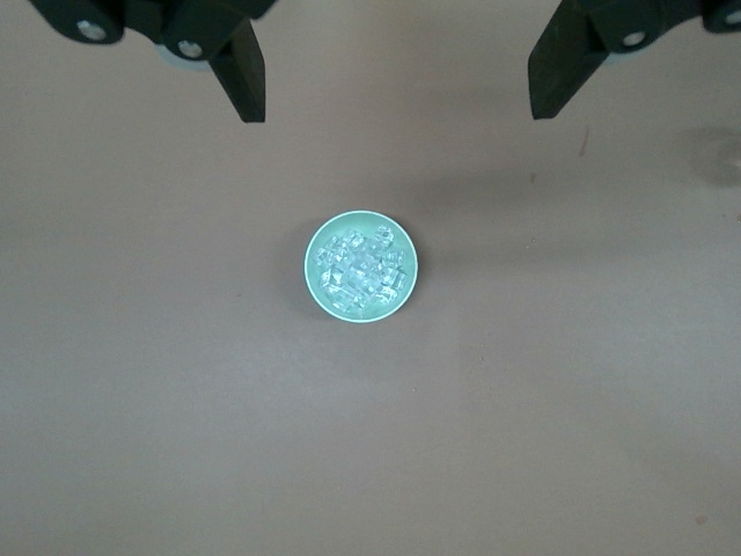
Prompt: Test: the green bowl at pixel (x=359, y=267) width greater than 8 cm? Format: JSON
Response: {"answer": true}

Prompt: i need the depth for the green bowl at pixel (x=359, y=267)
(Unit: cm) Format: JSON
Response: {"answer_cm": 55.8}

